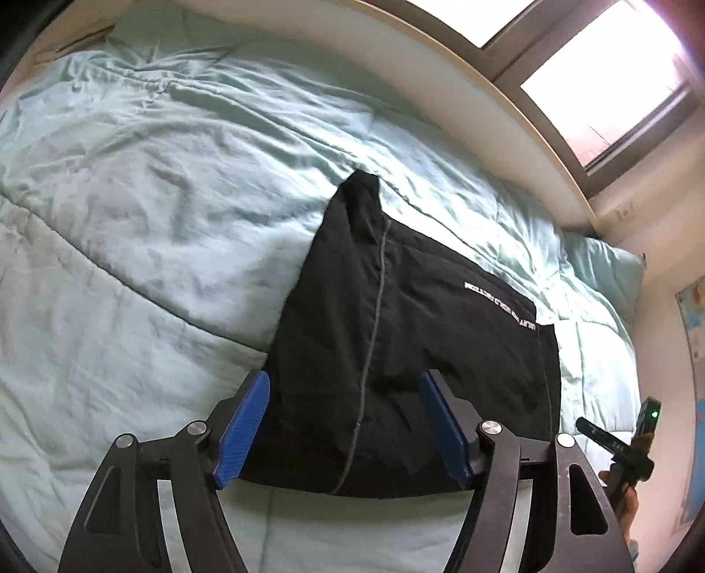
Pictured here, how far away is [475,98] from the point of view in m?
0.476

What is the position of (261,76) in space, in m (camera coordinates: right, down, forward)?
(-0.162, -0.419, 0.361)

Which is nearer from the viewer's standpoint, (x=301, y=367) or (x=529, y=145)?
(x=301, y=367)

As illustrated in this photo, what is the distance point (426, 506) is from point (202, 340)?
11.47 inches

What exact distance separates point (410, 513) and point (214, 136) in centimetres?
50.2

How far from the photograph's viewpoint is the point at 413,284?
28.0 centimetres

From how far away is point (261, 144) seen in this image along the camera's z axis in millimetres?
303

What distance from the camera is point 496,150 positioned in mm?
591

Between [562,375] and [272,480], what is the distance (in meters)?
0.684

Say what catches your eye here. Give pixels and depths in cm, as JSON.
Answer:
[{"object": "pale green quilt", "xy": [131, 220], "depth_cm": 20.2}, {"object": "folded black garment", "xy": [396, 352], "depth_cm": 23.4}]

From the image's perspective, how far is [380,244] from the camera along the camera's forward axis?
28.0 cm

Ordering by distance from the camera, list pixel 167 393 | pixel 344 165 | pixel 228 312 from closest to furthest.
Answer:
pixel 167 393 → pixel 228 312 → pixel 344 165

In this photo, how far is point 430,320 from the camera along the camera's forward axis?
26.5 centimetres

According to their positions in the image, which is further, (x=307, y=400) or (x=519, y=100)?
(x=519, y=100)

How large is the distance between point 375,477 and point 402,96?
28.67 inches

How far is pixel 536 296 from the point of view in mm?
556

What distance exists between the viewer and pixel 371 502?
0.216m

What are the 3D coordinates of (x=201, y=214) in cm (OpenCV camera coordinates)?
(-15.1, -8.9, 24.3)
